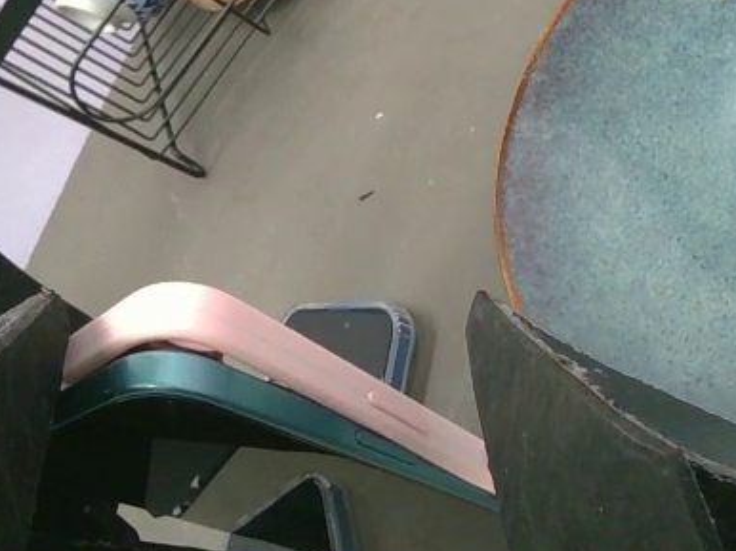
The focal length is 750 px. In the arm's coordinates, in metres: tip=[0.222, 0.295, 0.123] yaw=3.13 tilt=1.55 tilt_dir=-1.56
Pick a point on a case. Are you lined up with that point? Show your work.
Case: pixel (258, 332)
Going straight down, the gripper lands at: (274, 315)
Gap right in the image ≈ 0.003 m
Gap up in the image ≈ -0.007 m
Image right, in the arm's axes = (cos(yaw), sin(yaw)) = (cos(3.13), sin(3.13)) = (-1.000, 0.012)
Image up, in the arm's axes = (-sin(yaw), cos(yaw)) = (-0.012, -1.000)
Move = gap right × image right + gap up × image up = 0.003 × (-1.000, 0.012) + (-0.007) × (-0.012, -1.000) = (-0.003, 0.007) m
Target = tip + move = (0.222, 0.295) + (-0.003, 0.007) = (0.219, 0.302) m
Length of the move = √((-0.003)² + 0.007²) = 0.008 m
Lined up (within 0.02 m)? 0.008 < 0.02, so yes
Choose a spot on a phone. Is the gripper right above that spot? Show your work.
Phone: pixel (239, 401)
Going straight down, the gripper lands at: (274, 315)
Gap right in the image ≈ -0.003 m
Gap up in the image ≈ -0.019 m
Image right, in the arm's axes = (cos(yaw), sin(yaw)) = (cos(3.13), sin(3.13)) = (-1.000, 0.012)
Image up, in the arm's axes = (-sin(yaw), cos(yaw)) = (-0.012, -1.000)
Move = gap right × image right + gap up × image up = -0.003 × (-1.000, 0.012) + (-0.019) × (-0.012, -1.000) = (0.003, 0.019) m
Target = tip + move = (0.222, 0.295) + (0.003, 0.019) = (0.225, 0.314) m
Length of the move = √(0.003² + 0.019²) = 0.019 m
Lined up (within 0.02 m)? 0.019 < 0.02, so yes
